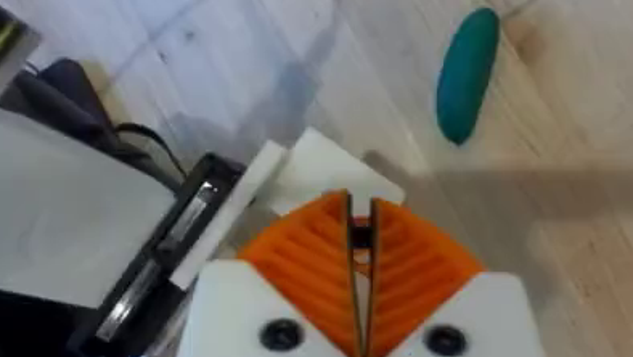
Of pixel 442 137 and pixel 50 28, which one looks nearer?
pixel 442 137

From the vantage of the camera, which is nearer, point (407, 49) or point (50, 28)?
point (407, 49)

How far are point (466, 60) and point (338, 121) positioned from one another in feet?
0.33

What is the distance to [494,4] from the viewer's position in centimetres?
40.3

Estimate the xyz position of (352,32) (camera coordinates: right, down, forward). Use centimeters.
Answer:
(2.6, -10.5, 42.3)

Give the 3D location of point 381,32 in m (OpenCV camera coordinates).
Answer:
(0.047, -0.105, 0.419)

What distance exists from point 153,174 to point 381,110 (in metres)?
0.21

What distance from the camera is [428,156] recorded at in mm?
412

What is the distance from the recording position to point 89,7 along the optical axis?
18.35 inches

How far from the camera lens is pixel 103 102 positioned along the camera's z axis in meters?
0.46

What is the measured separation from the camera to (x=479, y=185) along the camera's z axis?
0.41m

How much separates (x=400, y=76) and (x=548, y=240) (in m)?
0.15

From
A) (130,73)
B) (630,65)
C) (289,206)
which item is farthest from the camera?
(130,73)

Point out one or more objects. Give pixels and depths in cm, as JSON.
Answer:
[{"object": "teal-green vegetable", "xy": [466, 73], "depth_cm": 37.7}]

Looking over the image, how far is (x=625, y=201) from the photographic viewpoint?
1.262 ft

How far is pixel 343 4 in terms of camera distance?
1.393 ft

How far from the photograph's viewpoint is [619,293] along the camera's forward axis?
386 millimetres

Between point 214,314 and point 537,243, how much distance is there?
0.31 meters
